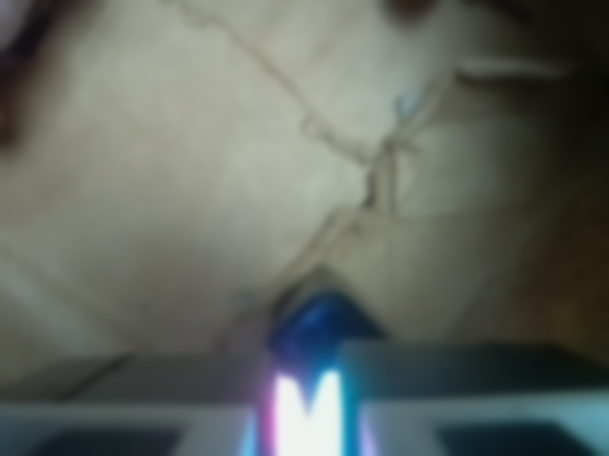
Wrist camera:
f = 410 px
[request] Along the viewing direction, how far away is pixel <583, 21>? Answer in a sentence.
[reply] The distance from the camera to pixel <583, 21> comes out to 4.7 inches.
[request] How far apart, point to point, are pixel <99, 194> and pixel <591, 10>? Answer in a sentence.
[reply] Pixel <99, 194> and pixel <591, 10> sit about 6.2 inches from each other.
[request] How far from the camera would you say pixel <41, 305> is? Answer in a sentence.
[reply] As far as I can tell, pixel <41, 305> is 4.6 inches from the camera.
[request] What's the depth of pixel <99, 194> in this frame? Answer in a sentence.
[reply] The distance from the camera to pixel <99, 194> comes out to 4.6 inches.
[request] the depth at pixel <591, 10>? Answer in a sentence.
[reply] Pixel <591, 10> lies at roughly 4.6 inches from the camera.
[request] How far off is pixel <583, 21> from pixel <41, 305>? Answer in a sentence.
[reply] Pixel <583, 21> lies at a distance from pixel <41, 305> of about 7.4 inches.
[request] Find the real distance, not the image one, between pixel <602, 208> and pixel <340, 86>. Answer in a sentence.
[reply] The estimated distance from pixel <340, 86> to pixel <602, 208> is 3.5 inches.
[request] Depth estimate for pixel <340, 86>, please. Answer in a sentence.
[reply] Seen from the camera, pixel <340, 86> lies at a depth of 4.8 inches.
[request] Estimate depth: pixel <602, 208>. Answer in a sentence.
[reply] From where the picture was taken, pixel <602, 208> is about 4.8 inches away.
